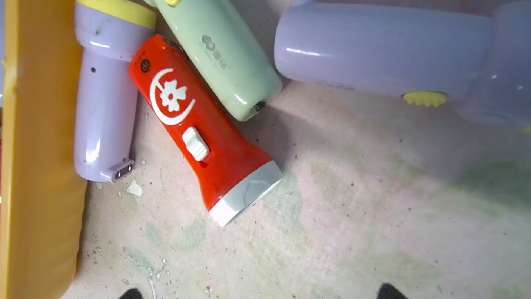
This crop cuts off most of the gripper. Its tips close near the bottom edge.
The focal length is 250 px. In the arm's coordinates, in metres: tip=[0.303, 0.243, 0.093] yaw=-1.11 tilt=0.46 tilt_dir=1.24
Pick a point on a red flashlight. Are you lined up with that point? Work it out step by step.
Red flashlight: pixel (202, 128)
Spot straight below the gripper: (294, 217)
Gap right in the image ~ -0.048 m
Gap up in the image ~ 0.057 m
Image right, in the arm's axes = (cos(yaw), sin(yaw)) = (cos(-1.11), sin(-1.11)) = (0.445, -0.896)
Image up, in the arm's axes = (-sin(yaw), cos(yaw)) = (0.896, 0.445)
Move = gap right * image right + gap up * image up = -0.048 * (0.445, -0.896) + 0.057 * (0.896, 0.445) = (0.030, 0.068) m
New position = tip + move = (0.303, 0.243) + (0.030, 0.068) = (0.333, 0.311) m
Length of the move = sqrt(0.030**2 + 0.068**2) = 0.074 m
Lined up (within 0.02 m)? 0.074 >= 0.02, so no
